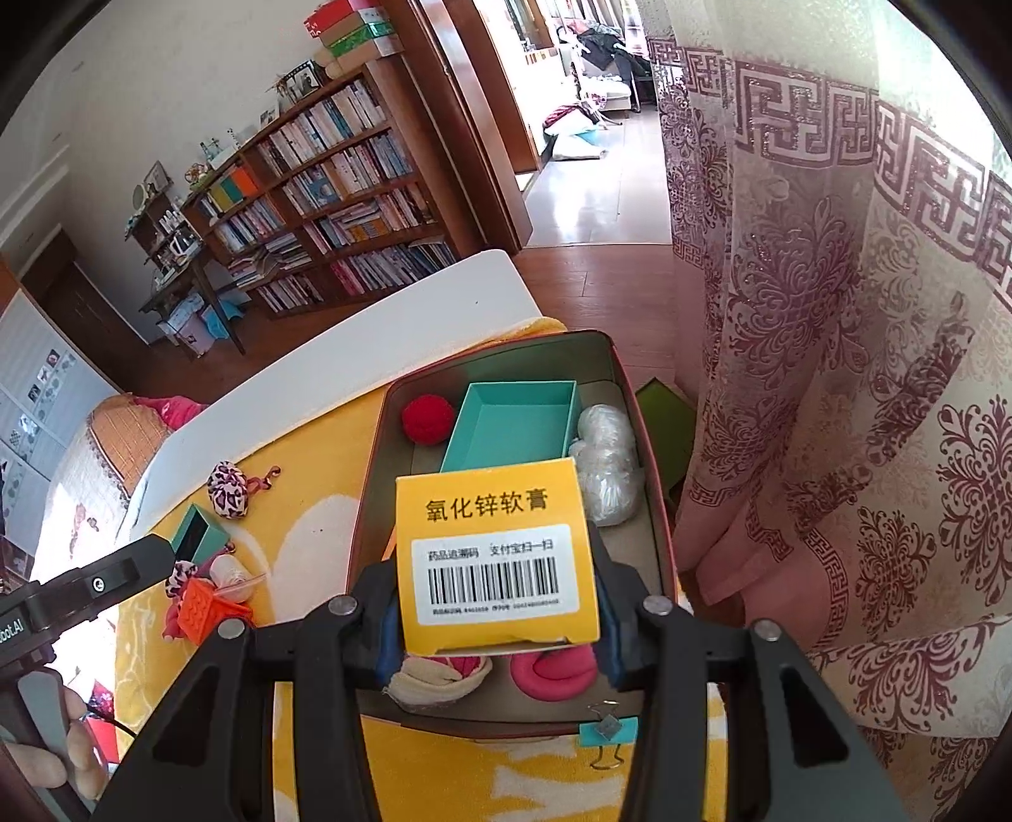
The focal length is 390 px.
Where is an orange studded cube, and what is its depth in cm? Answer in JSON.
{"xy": [202, 612], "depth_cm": 24.1}
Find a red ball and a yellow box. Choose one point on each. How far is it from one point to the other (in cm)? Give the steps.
Red ball: pixel (427, 418), depth ≈ 29.3 cm
Yellow box: pixel (493, 546), depth ≈ 8.1 cm
Difference across the image ≈ 6.3 cm
Depth difference = 29.3 - 8.1 = 21.2 cm
Straight-line distance = sqrt(difference across the image^2 + depth difference^2) = sqrt(6.3^2 + 21.2^2) = 22.1 cm
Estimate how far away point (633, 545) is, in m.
0.22
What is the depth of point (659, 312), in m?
1.26
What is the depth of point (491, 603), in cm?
7.7
